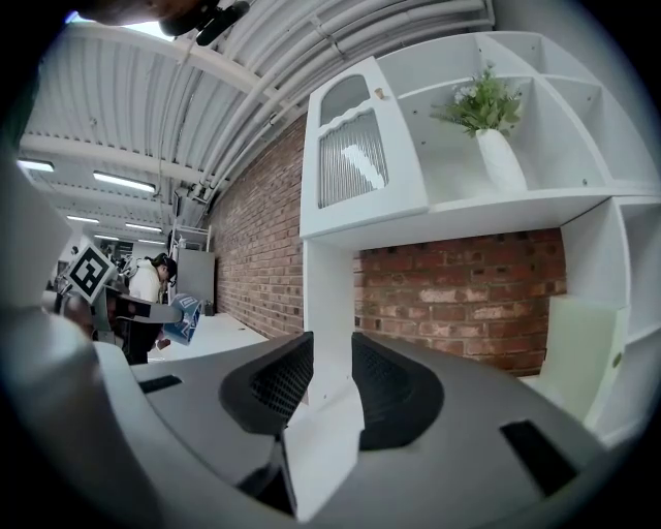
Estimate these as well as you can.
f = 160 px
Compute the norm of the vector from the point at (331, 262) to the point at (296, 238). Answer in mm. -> 515 mm.
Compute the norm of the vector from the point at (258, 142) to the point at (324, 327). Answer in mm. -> 2021 mm.
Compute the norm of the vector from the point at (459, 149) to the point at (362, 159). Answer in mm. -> 401 mm.
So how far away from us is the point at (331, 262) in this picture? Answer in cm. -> 48.0 cm.
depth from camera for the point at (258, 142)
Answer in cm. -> 143.8 cm.
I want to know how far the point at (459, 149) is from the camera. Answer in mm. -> 374 mm.
